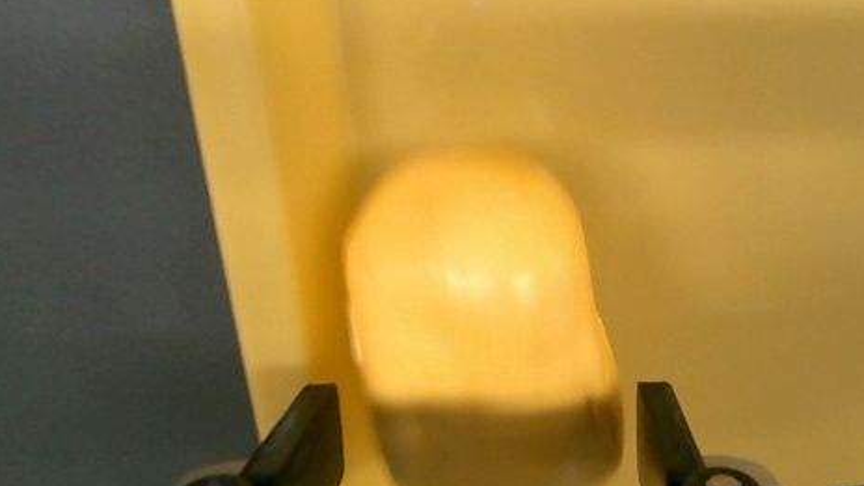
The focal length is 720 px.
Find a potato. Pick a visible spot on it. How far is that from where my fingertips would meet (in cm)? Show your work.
Where the fingertips would meet: pixel (489, 446), depth: about 16.4 cm
Potato: pixel (477, 319), depth: about 14.3 cm
Ahead = object depth - fingertip depth = 14.3 - 16.4 = -2.1 cm
Right of the fingertips: about -0.1 cm
Down from the fingertips: about -3.3 cm
Distance = sqrt(ahead^2 + right^2 + down^2) = sqrt((-2.1)^2 + (-0.1)^2 + (-3.3)^2) = 3.9 cm
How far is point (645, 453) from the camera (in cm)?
14.3
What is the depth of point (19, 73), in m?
0.17
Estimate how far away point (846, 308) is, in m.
0.20
